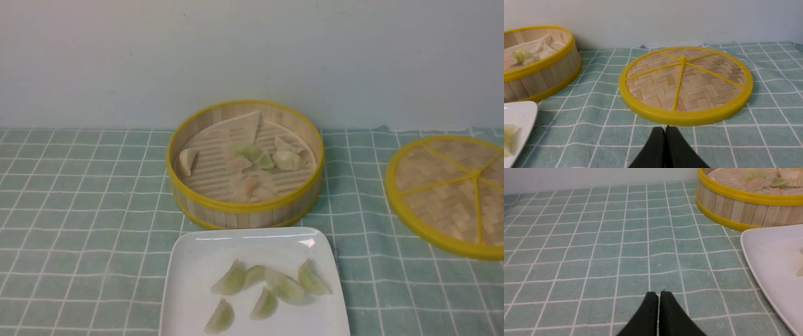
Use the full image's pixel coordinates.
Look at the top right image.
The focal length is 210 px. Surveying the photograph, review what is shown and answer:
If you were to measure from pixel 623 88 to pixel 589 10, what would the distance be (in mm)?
260

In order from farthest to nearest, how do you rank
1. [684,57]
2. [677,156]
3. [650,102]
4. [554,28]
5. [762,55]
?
[554,28] > [762,55] > [684,57] > [650,102] > [677,156]

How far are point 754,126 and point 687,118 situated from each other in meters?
0.101

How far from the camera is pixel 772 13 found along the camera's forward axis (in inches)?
20.13

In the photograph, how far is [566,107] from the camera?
0.391 m

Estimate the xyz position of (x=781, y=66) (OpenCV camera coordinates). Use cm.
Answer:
(26.4, -4.5, 45.3)

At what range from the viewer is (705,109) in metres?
0.334

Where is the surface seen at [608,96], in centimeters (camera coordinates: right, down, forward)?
(-9.4, 1.6, 40.8)

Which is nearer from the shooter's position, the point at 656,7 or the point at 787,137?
the point at 787,137

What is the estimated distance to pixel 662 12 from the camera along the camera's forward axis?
52.6 cm

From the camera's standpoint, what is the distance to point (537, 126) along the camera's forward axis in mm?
352

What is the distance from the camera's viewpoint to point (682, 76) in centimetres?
38.6

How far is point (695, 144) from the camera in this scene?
30.3 centimetres

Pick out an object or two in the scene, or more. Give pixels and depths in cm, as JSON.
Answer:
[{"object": "steamer basket", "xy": [539, 77], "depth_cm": 39.4}, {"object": "plate", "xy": [520, 114], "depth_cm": 36.0}]

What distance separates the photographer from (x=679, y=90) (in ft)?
1.187

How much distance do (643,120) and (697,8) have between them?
1.055ft

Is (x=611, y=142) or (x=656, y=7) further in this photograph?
(x=656, y=7)

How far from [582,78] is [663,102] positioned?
0.702 feet
